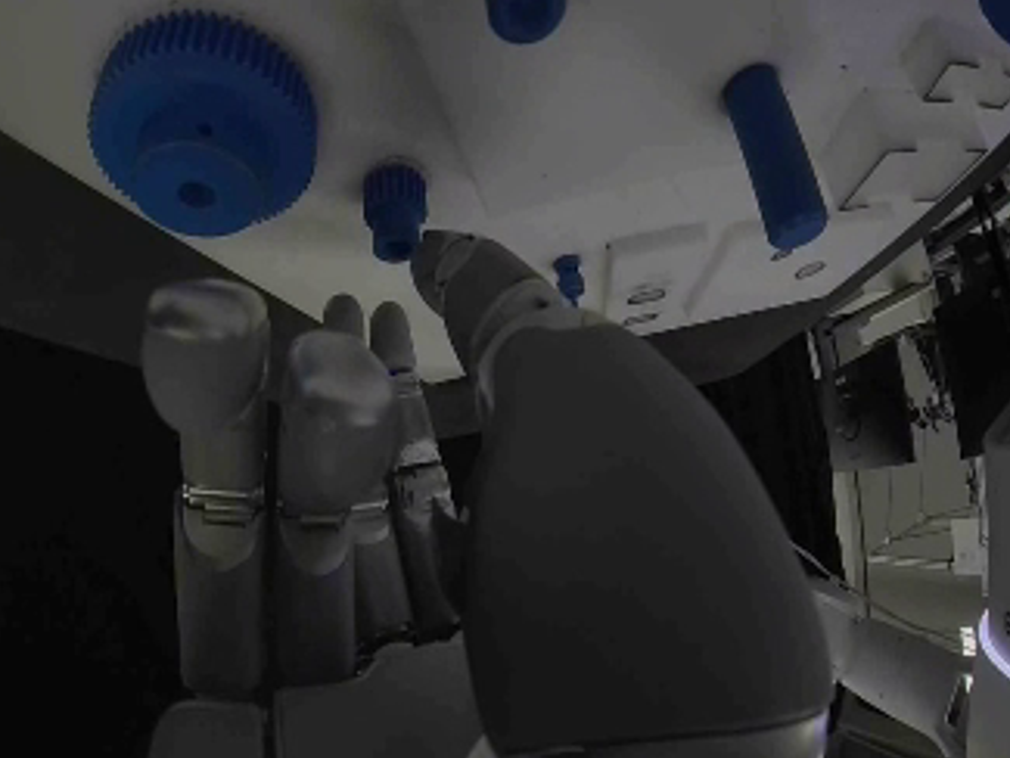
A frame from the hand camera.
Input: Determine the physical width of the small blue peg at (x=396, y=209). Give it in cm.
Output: The small blue peg at (x=396, y=209) measures 2.0 cm across.
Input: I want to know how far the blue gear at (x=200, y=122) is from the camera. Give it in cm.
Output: The blue gear at (x=200, y=122) appears at a camera distance of 7.2 cm.
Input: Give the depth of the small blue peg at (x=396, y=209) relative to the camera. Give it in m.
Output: Seen from the camera, the small blue peg at (x=396, y=209) lies at a depth of 0.123 m.
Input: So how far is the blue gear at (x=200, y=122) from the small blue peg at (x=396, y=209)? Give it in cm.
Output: The segment joining the blue gear at (x=200, y=122) and the small blue peg at (x=396, y=209) has a length of 6.2 cm.
